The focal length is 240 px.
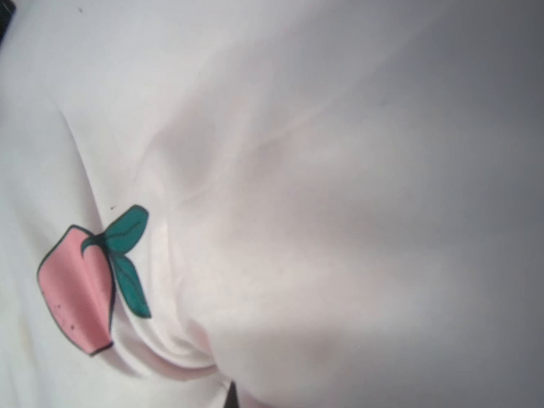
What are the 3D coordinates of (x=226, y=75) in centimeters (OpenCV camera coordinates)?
(-1.8, -4.6, 9.3)

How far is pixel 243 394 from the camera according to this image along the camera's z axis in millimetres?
68

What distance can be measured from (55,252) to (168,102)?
0.385ft

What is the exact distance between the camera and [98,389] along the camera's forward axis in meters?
0.118

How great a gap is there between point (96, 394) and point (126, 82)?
15.1 centimetres

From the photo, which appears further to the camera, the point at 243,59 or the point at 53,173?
the point at 53,173

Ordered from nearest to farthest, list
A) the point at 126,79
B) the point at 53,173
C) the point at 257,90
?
the point at 257,90, the point at 126,79, the point at 53,173

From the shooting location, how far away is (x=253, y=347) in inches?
4.55

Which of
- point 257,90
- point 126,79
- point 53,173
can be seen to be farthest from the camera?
point 53,173

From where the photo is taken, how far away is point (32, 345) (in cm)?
14.5

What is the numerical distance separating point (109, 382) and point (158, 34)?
0.533ft

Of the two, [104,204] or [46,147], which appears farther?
[46,147]

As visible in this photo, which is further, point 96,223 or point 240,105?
point 96,223

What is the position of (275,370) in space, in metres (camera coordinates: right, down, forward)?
(0.001, 0.073, 0.113)

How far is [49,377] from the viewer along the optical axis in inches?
5.20

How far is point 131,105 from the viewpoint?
111 millimetres

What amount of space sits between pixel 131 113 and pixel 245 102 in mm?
61

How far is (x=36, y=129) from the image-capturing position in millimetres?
146

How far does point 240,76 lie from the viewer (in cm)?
9.2

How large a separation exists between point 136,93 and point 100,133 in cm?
3.5

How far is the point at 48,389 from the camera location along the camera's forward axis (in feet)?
0.437

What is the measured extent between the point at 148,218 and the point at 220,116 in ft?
0.180

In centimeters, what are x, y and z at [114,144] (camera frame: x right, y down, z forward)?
(-8.1, -2.9, 11.8)
